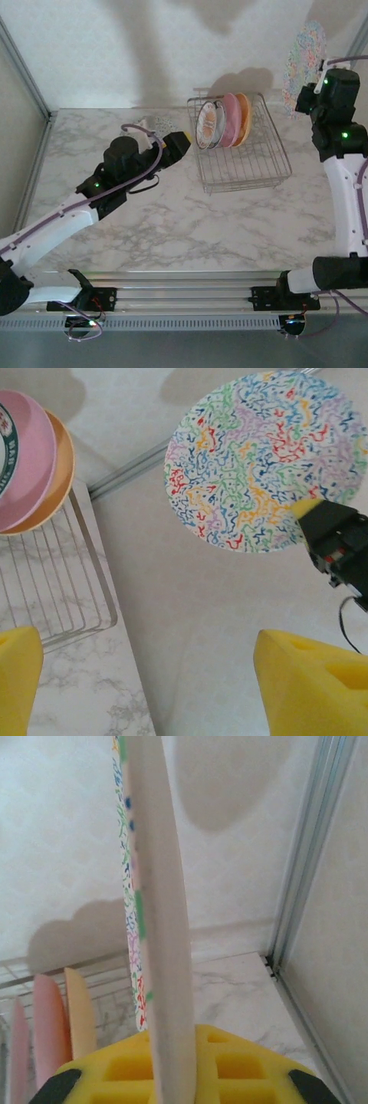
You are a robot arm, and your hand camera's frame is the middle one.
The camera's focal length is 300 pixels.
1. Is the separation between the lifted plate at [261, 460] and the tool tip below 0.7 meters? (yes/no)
Yes
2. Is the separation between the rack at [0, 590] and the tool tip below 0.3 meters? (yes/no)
No
